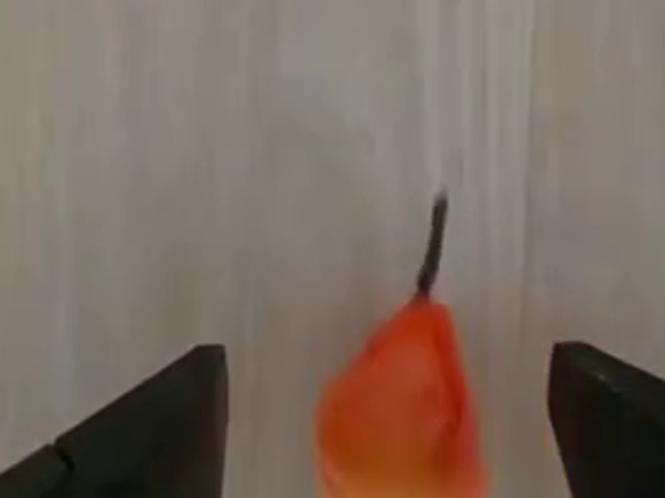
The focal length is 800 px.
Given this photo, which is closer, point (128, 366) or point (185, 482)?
point (185, 482)

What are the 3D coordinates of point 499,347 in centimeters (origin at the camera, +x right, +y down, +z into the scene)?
(2.9, 1.7, 13.9)

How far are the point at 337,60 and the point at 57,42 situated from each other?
51 millimetres

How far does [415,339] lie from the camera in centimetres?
12.4

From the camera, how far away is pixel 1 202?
142mm

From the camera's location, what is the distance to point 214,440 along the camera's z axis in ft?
0.312

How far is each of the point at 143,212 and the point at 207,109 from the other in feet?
0.071

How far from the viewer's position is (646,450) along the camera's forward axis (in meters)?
0.082

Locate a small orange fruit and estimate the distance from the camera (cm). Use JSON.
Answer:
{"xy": [398, 425], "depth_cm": 11.9}

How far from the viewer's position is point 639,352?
0.138m

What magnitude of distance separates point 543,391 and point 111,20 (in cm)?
10.1

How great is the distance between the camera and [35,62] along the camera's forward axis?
0.142 m

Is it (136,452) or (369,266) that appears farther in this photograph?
(369,266)

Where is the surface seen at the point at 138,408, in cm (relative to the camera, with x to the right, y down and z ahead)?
(-2.0, 1.7, 8.2)

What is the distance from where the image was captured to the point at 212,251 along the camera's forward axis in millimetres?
141

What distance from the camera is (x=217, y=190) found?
141 mm

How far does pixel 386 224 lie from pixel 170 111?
44 millimetres
